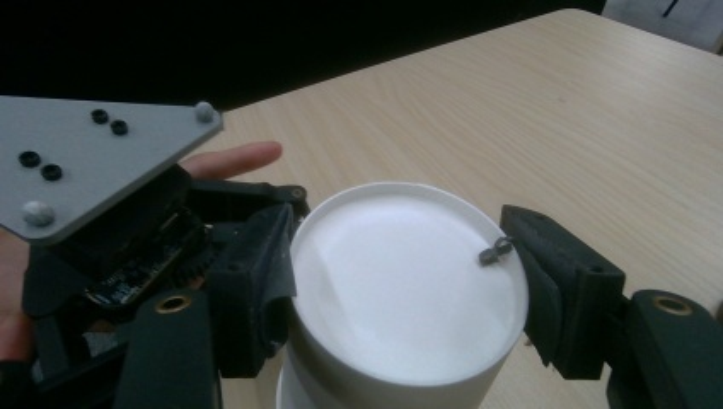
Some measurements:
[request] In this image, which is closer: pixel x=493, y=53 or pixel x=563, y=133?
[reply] pixel x=563, y=133
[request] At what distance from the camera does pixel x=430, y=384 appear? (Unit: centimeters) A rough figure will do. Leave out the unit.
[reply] 7
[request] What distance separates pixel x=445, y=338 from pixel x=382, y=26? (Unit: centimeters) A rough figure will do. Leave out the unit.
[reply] 60
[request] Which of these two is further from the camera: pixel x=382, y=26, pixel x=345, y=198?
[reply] pixel x=382, y=26
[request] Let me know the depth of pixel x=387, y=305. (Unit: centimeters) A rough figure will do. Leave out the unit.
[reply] 8
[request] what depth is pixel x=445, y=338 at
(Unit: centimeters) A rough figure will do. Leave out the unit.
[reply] 8
